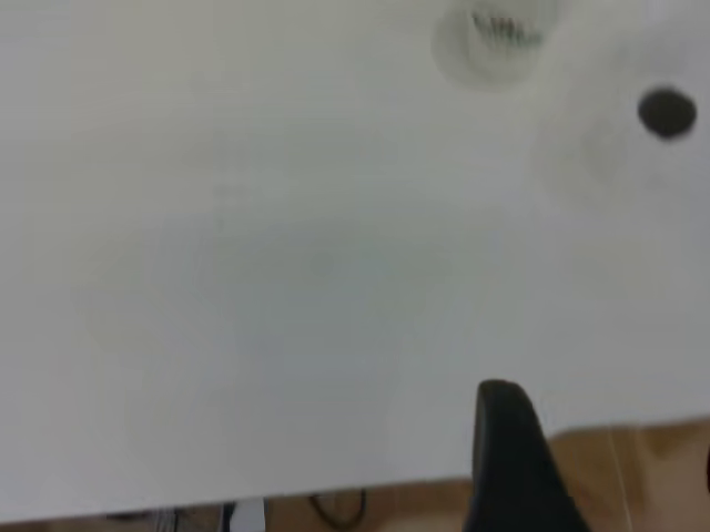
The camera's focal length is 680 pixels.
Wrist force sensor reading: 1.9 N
Q: Give me the difference in range between the spot at (643,466) and the point at (416,391), the first being farther. Tell me briefly.
A: 89.3 cm farther.
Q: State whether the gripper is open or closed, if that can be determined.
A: It isn't clear whether the gripper is open or closed, because too little of it is in view.
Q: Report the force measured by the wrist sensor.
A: 1.9 N
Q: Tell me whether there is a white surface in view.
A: Yes, a white surface fills most of the view.
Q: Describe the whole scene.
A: A blurry, pale white surface takes up most of the photo, with a dark round spot and a small clear or whitish object near the top right. A black finger-like part reaches in from the bottom, and a brown area with some cables shows beyond the surface's lower edge.
